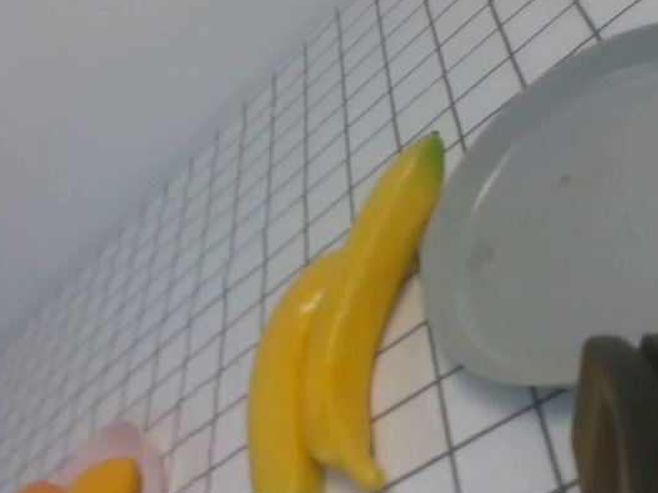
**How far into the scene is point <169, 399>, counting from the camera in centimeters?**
57.2 centimetres

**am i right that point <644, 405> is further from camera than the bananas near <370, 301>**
No

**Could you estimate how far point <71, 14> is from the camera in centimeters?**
73.0 centimetres

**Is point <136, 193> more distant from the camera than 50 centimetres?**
Yes

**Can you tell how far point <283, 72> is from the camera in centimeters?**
77.0 centimetres

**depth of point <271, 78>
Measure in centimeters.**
78.8 centimetres

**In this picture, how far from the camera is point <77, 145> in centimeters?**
83.5 centimetres

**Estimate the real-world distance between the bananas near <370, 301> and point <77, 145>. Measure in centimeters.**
54.9 centimetres

